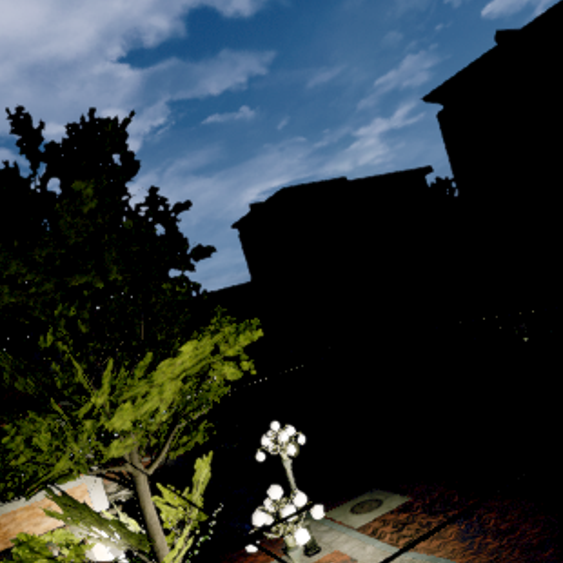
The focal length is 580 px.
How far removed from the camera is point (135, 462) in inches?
385

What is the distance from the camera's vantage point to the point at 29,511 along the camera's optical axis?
1224cm

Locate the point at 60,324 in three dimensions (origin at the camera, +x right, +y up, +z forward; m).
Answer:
(-2.95, -0.62, 8.19)

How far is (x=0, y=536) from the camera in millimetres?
11961

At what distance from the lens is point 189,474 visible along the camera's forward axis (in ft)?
93.0

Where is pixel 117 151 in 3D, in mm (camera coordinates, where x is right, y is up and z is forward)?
(-2700, 2124, 10283)

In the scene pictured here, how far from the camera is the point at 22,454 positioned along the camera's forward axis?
735 cm

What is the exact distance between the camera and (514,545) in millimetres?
12333

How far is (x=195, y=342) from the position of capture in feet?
29.7

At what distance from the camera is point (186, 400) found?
9630mm

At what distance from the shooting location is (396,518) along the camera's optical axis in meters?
15.8
